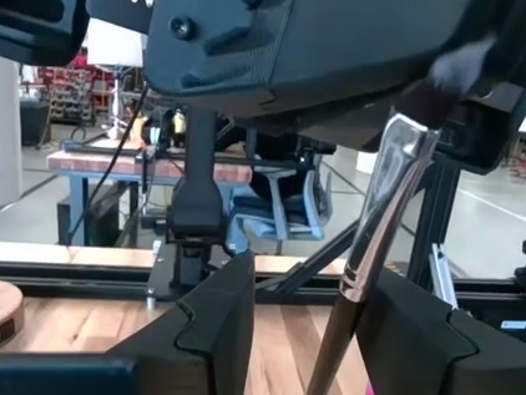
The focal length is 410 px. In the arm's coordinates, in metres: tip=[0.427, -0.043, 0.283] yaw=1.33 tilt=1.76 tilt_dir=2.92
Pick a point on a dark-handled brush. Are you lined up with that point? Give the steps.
Dark-handled brush: at (372, 218)
Spot straight below the gripper: (305, 279)
Error right in the image ≈ 0.008 m
Error up in the image ≈ -0.031 m (measured in the arm's xy plane; from this camera angle, the point appears above the landing spot)
Image right, in the arm's axes = (cos(yaw), sin(yaw)) = (cos(1.33), sin(1.33)) = (0.238, 0.971)
Image up, in the arm's axes = (-sin(yaw), cos(yaw)) = (-0.971, 0.238)
Move = error right × image right + error up × image up = 0.008 × (0.238, 0.971) + (-0.031) × (-0.971, 0.238) = (0.032, 0.000) m
New position = tip + move = (0.427, -0.043) + (0.032, 0.000) = (0.459, -0.043) m
Length of the move = √(0.032² + 0.000²) = 0.032 m
Lined up (within 0.02 m)? 0.032 ≥ 0.02, so no
